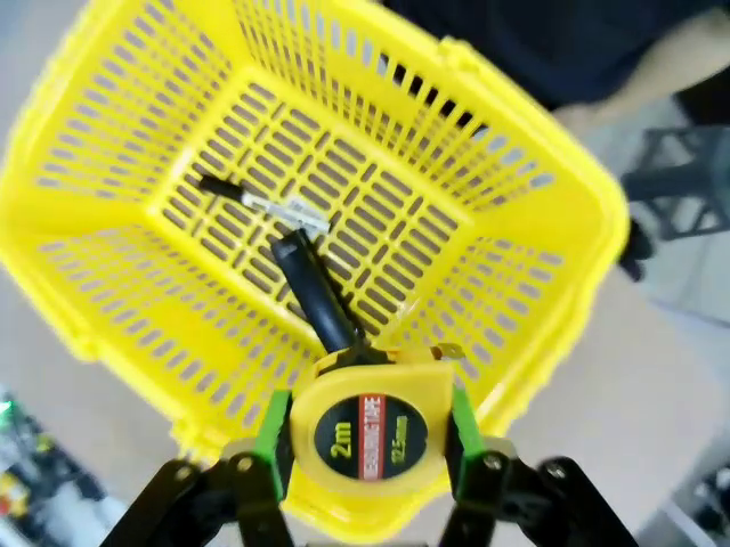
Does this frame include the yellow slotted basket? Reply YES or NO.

YES

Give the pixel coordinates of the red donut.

not in view

